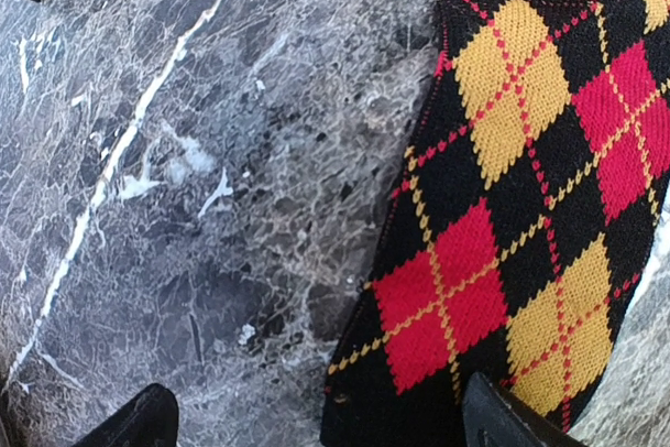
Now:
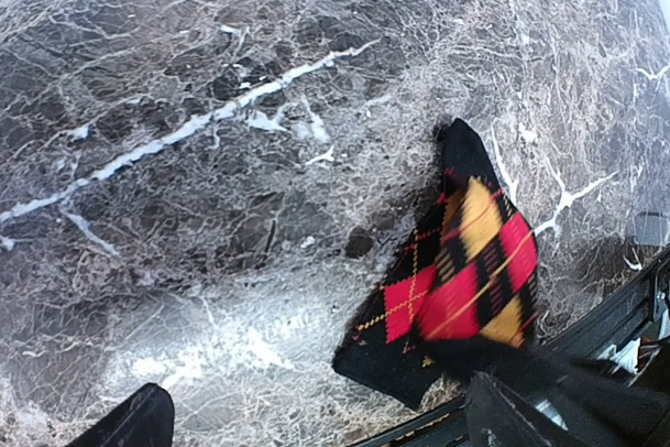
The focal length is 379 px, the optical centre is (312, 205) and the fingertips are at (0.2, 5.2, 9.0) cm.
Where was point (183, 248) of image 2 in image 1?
[122, 372]
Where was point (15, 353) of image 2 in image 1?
out of view
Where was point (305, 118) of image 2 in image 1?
[175, 151]
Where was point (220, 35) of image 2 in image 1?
[73, 113]
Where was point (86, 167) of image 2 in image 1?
[35, 308]
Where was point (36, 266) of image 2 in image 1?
[46, 405]
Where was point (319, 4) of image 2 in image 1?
out of view
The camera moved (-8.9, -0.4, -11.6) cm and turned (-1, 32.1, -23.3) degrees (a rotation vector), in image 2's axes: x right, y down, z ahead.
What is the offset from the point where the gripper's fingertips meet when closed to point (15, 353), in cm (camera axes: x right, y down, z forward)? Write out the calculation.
Same point in image 1: out of view, so can't triangulate
Depth ≈ 15.2 cm
Right of the camera ≈ -16.3 cm
Down from the camera ≈ 8.2 cm
From the fingertips = (right, down, depth) - fingertips = (-16.3, 8.2, 15.2) - (0.2, 5.2, 9.0) = (-16.5, 3.0, 6.2) cm
Is that point where the fingertips would close? no
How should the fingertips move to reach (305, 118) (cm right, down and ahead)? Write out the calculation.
Same point in image 1: (175, 151)
Lens distortion: small
With the camera's turn undone = (175, 151) rotated by (1, -32.1, 23.3) degrees = (-102, -14)
Parallax in x = -102 - 305 = -407 px
Pixels from centre = -102 - 312 = -414 px
Depth = (focal length · move right - pixels from centre · move ahead) / parallax = (379 · (-8.9) - (-414) · (-11.6)) / (-407) = (-3373.1 - 4802.4) / (-407) = -8175.5 / (-407) = 20.1 cm
Right of the camera = (x - centre x) · depth / focal length = (305 - 312) · 20.1 / 379 = -0.4 cm
Down from the camera = (y - centre y) · depth / focal length = (118 - 205) · 20.1 / 379 = -4.6 cm
From the fingertips = (right, down, depth) - fingertips = (-0.4, -4.6, 20.1) - (0.2, 5.2, 9.0) = (-0.6, -9.8, 11.1) cm
Is that point where the fingertips would close? no
